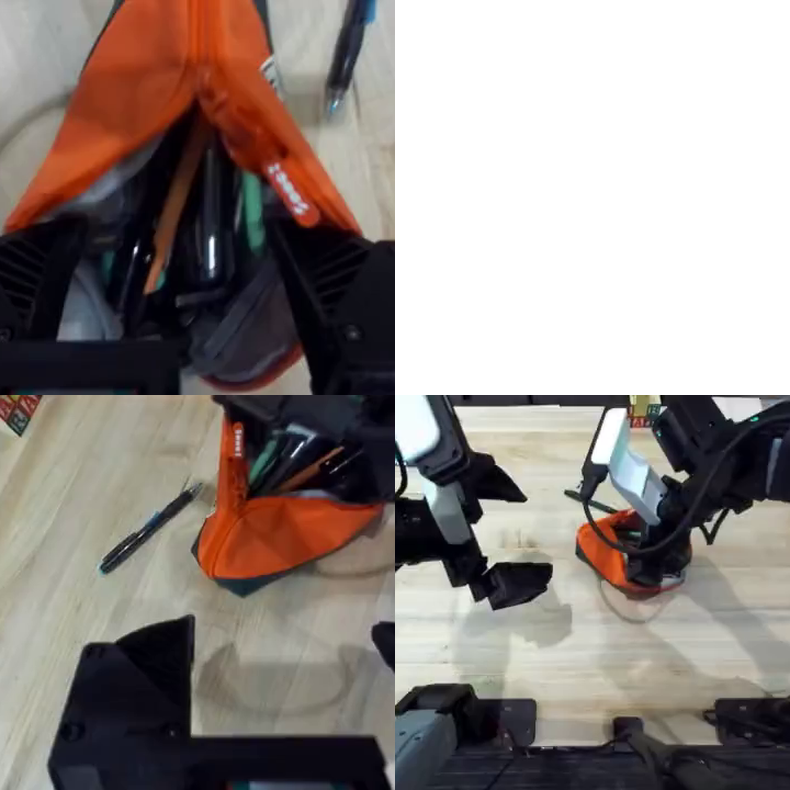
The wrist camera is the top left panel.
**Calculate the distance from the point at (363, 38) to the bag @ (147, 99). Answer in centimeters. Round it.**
13 cm.

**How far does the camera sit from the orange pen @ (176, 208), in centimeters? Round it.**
21 cm.

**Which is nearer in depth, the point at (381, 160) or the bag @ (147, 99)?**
The bag @ (147, 99).

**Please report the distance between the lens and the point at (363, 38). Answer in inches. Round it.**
9 in.

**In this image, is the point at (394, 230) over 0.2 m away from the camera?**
Yes.

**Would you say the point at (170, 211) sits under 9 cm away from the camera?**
No.

